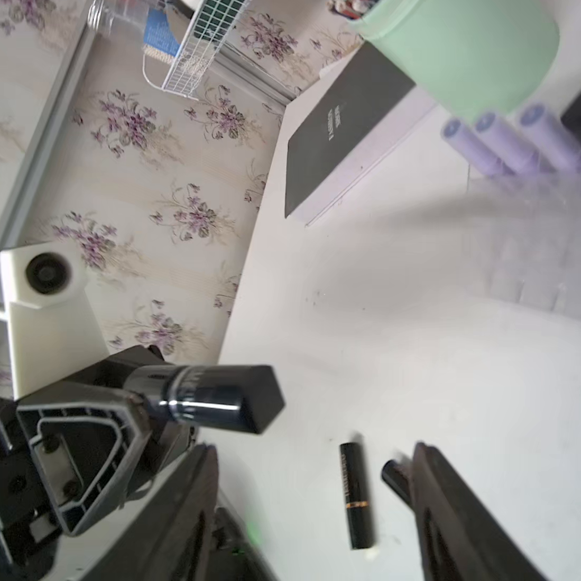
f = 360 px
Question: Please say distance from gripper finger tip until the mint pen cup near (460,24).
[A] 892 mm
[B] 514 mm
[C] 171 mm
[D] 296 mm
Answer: [D]

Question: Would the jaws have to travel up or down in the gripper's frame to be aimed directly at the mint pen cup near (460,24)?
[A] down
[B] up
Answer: [B]

